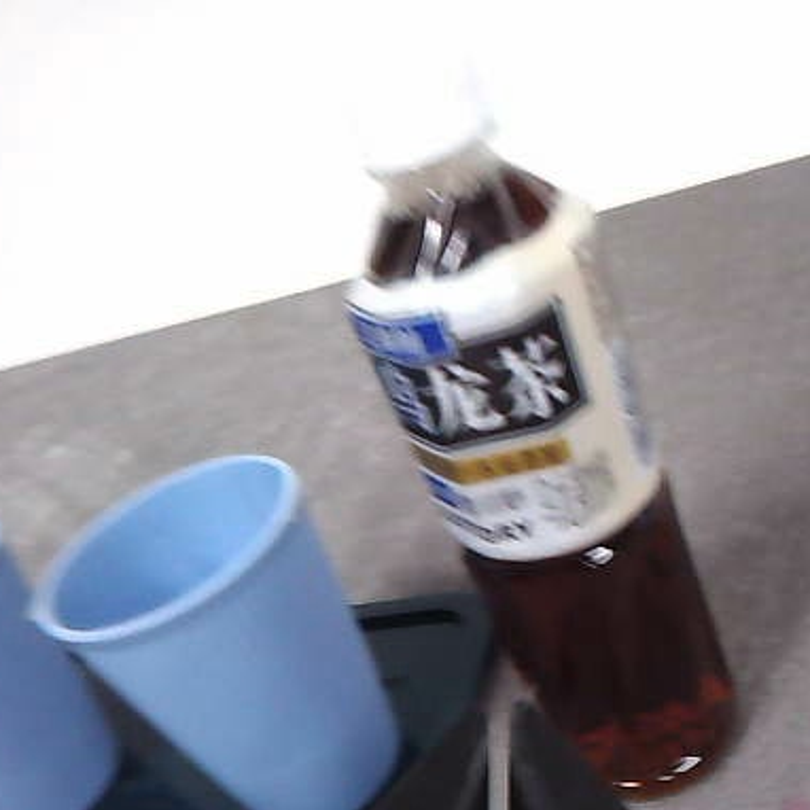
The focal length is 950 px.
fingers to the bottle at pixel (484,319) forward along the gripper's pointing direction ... 0.081 m
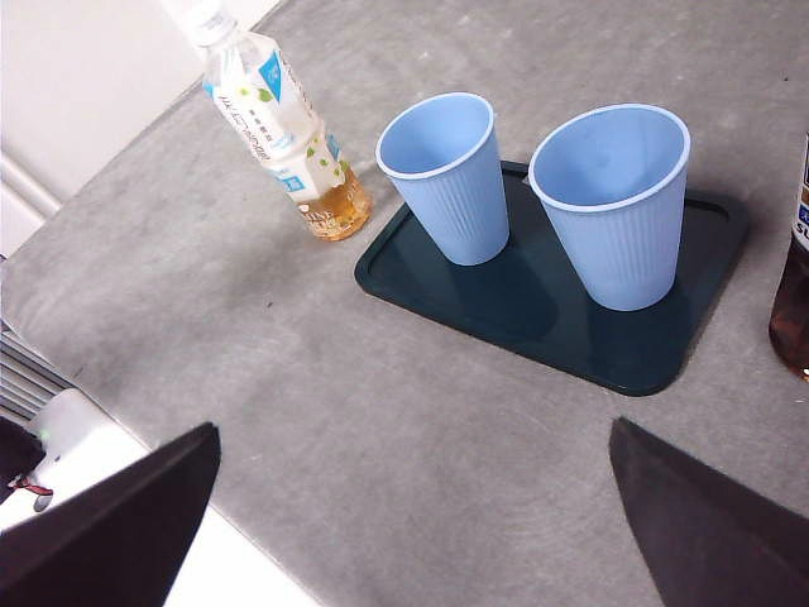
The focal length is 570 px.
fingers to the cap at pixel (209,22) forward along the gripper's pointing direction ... 0.319 m
